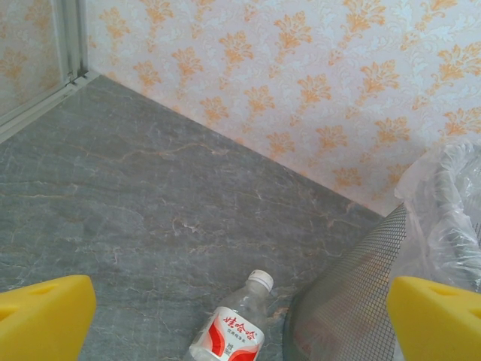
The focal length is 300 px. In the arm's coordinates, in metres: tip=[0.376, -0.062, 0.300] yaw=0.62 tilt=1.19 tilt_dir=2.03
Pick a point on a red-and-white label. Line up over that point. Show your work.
Red-and-white label: pixel (229, 336)
Where the gripper would land: below the image
Offset right in the image ≈ 0.075 m
Offset up in the image ≈ 0.040 m
Image right, in the arm's axes = (cos(yaw), sin(yaw)) = (cos(0.62), sin(0.62)) = (0.814, 0.581)
Image up, in the arm's axes = (-sin(yaw), cos(yaw)) = (-0.581, 0.814)
Move = offset right × image right + offset up × image up = 0.075 × (0.814, 0.581) + 0.040 × (-0.581, 0.814) = (0.038, 0.076) m
New position = tip + move = (0.376, -0.062) + (0.038, 0.076) = (0.414, 0.014) m
Distance to move = √(0.038² + 0.076²) = 0.085 m
Lined up already (within 0.02 m)? 0.085 ≥ 0.02, so no
